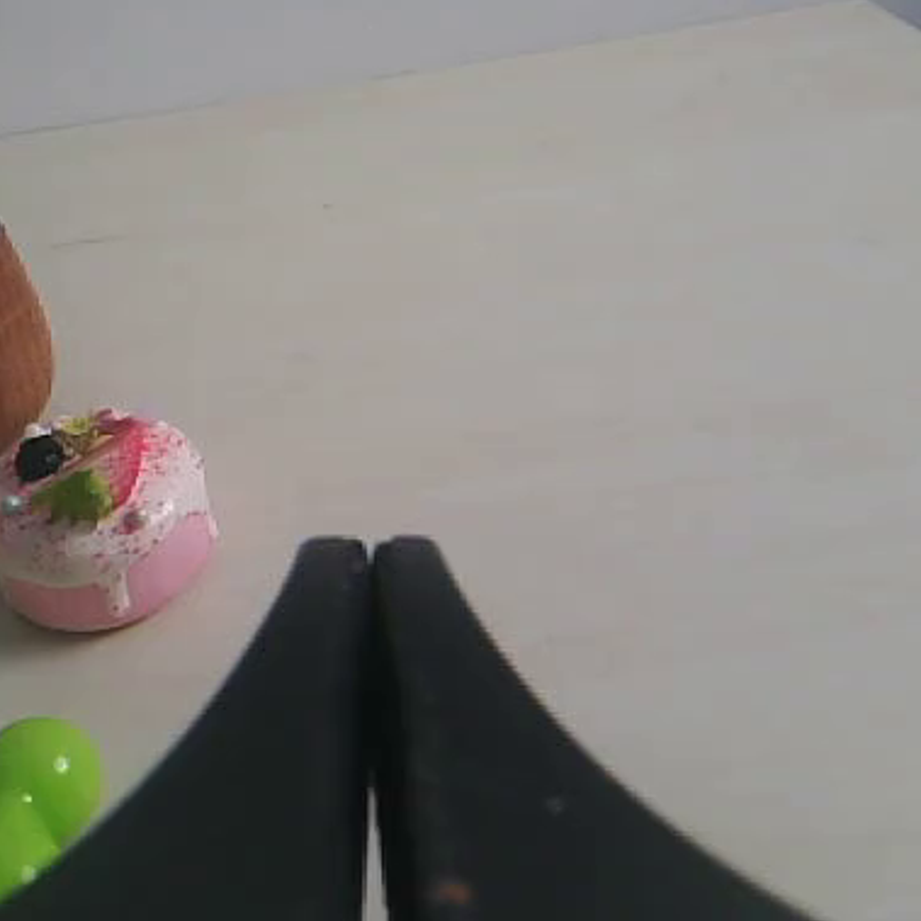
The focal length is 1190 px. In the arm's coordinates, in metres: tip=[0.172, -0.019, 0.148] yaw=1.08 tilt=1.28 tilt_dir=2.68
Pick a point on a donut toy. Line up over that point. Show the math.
Donut toy: at (98, 518)
Spot straight below the gripper: below the picture
Offset right in the picture ≈ -0.087 m
Offset up in the picture ≈ 0.156 m
Picture right, in the arm's axes = (cos(yaw), sin(yaw)) = (cos(1.08), sin(1.08)) = (0.471, 0.882)
Picture up, in the arm's axes = (-sin(yaw), cos(yaw)) = (-0.882, 0.471)
Move = offset right × picture right + offset up × picture up = -0.087 × (0.471, 0.882) + 0.156 × (-0.882, 0.471) = (-0.179, -0.003) m
Goal = tip + move = (0.172, -0.019) + (-0.179, -0.003) = (-0.007, -0.022) m
Distance to move = √((-0.179)² + (-0.003)²) = 0.179 m
Lined up before the move (within 0.02 m)? 0.179 ≥ 0.02, so no
